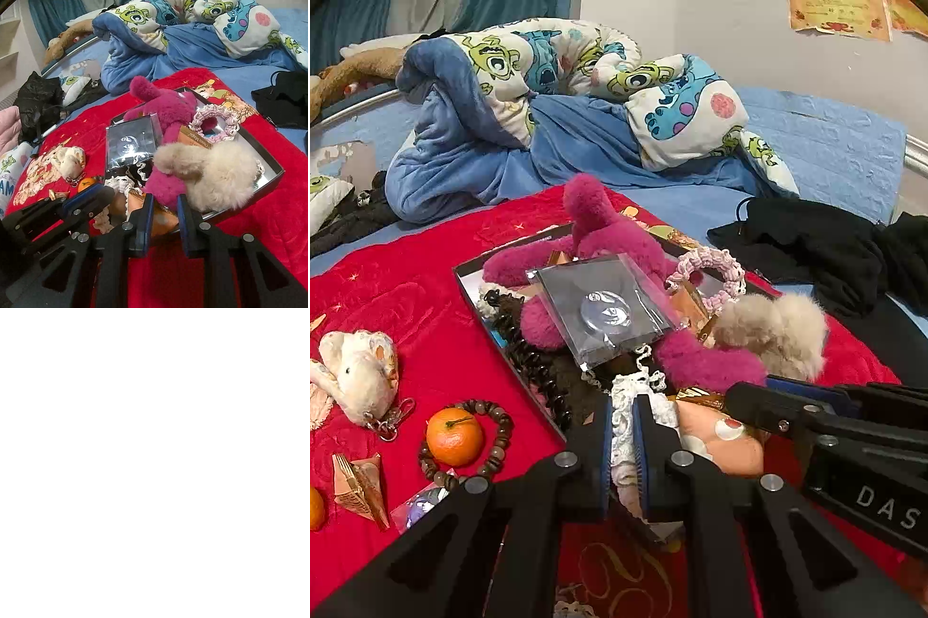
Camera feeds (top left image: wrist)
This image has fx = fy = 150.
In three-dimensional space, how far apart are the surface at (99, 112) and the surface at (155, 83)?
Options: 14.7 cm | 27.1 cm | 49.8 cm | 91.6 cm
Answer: 27.1 cm
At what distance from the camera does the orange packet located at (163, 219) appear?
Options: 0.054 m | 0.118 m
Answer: 0.118 m
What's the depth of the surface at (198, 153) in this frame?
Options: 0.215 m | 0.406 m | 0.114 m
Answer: 0.114 m
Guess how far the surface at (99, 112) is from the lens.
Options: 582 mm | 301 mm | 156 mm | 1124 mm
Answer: 582 mm
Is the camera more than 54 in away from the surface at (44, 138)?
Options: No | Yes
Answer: No
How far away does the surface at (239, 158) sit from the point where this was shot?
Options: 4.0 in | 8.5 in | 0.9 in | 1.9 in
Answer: 4.0 in
